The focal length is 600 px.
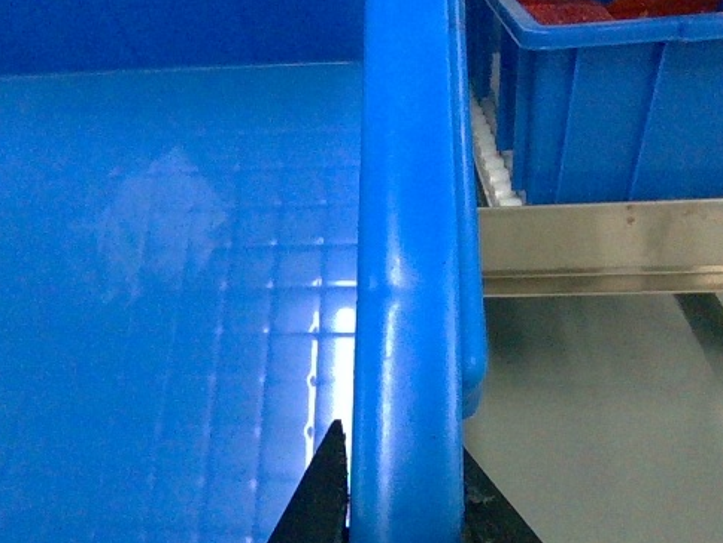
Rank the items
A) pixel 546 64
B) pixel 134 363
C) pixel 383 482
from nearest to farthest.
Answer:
pixel 383 482 → pixel 134 363 → pixel 546 64

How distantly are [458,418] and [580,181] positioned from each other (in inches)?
20.97

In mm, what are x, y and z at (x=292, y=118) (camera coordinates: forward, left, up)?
(307, 36, 78)

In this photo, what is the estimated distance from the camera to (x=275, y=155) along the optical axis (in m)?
0.30

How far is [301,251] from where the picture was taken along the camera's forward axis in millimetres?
276

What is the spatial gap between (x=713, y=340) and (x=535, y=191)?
1.607 ft

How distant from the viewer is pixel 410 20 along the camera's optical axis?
11.3 cm

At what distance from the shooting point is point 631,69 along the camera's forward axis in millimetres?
505

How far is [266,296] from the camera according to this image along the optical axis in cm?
26.5

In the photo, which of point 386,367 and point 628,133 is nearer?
point 386,367

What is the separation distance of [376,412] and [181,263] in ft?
0.69

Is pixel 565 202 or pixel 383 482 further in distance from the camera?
pixel 565 202

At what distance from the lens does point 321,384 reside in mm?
248

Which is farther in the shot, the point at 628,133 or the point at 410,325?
the point at 628,133

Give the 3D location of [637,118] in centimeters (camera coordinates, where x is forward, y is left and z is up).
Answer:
(53.4, -23.7, 13.2)

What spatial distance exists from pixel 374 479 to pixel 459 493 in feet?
0.04

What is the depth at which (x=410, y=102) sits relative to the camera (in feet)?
0.35

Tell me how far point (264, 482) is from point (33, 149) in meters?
0.21

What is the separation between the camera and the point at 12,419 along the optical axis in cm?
24.5

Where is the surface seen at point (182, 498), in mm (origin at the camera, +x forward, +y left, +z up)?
(226, 70, -89)

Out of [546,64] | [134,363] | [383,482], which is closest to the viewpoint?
[383,482]

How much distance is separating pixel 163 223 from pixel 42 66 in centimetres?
12.5

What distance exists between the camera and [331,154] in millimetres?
299
